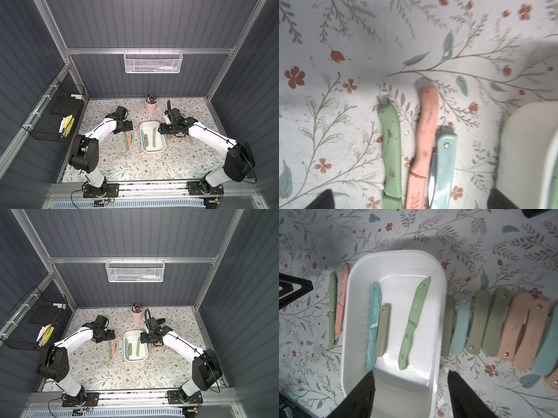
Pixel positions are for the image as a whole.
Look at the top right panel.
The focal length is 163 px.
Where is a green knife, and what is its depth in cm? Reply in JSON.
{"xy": [391, 161], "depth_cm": 15.4}
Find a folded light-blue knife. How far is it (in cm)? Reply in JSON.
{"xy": [442, 178], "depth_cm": 16.9}
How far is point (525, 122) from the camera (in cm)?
15.5
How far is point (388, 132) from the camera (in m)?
0.15
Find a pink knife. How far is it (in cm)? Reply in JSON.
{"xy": [423, 156], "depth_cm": 16.2}
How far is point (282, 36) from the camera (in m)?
0.14
